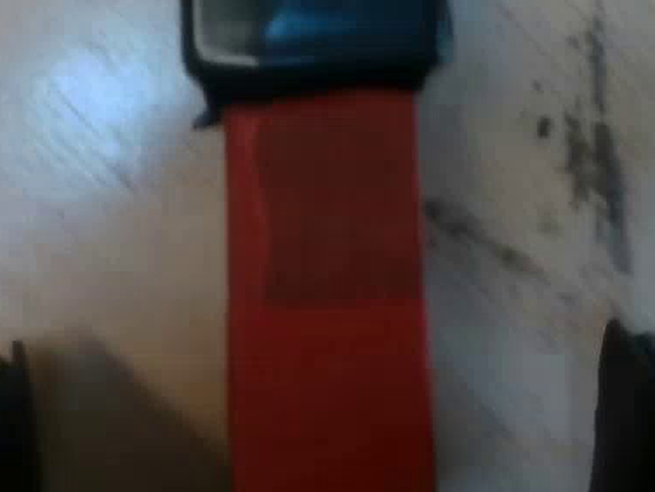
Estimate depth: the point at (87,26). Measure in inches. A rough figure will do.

5 in

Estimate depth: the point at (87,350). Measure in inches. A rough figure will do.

5 in

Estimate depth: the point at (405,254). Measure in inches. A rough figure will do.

4 in

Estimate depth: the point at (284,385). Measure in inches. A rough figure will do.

4 in

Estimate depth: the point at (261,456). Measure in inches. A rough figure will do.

4 in

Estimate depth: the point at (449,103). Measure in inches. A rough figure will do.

5 in

